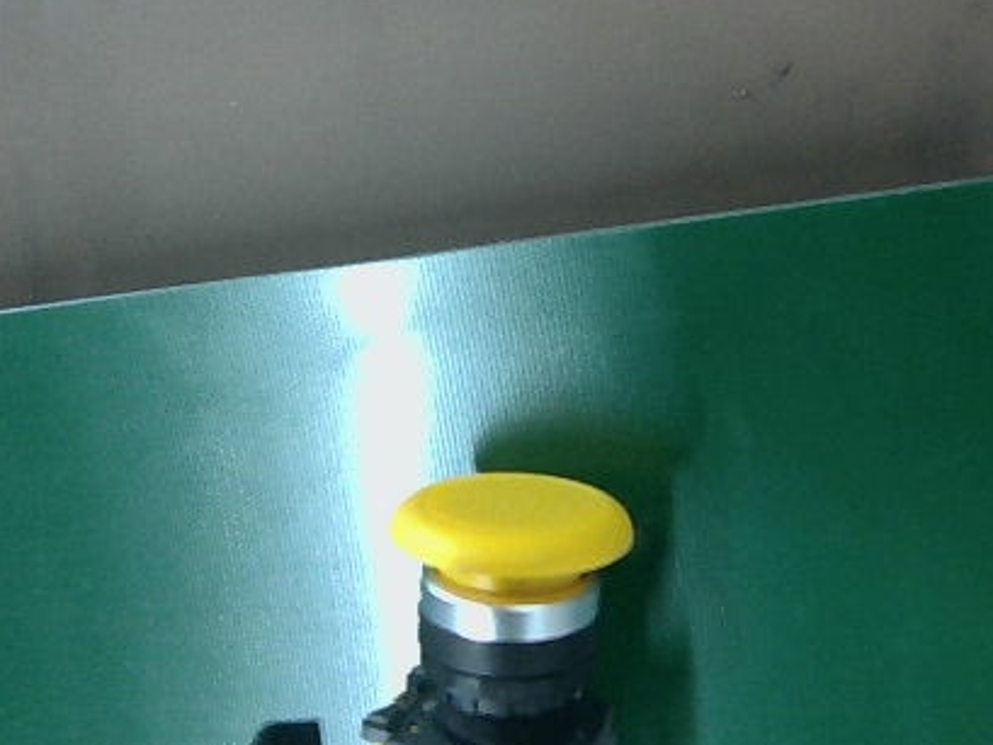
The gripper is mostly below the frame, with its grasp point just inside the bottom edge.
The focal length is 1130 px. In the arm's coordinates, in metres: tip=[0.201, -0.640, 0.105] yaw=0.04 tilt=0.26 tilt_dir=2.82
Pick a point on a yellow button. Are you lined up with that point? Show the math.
Yellow button: at (506, 535)
Spot straight below the gripper: (696, 664)
Error right in the picture ≈ -0.025 m
Error up in the picture ≈ 0.027 m
Picture right, in the arm's axes = (cos(yaw), sin(yaw)) = (cos(0.04), sin(0.04)) = (0.999, 0.040)
Picture up, in the arm's axes = (-sin(yaw), cos(yaw)) = (-0.040, 0.999)
Move = error right × picture right + error up × picture up = -0.025 × (0.999, 0.040) + 0.027 × (-0.040, 0.999) = (-0.026, 0.026) m
Goal = tip + move = (0.201, -0.640) + (-0.026, 0.026) = (0.175, -0.614) m
Length of the move = √((-0.026)² + 0.026²) = 0.037 m
Lined up (within 0.02 m)? 0.037 ≥ 0.02, so no
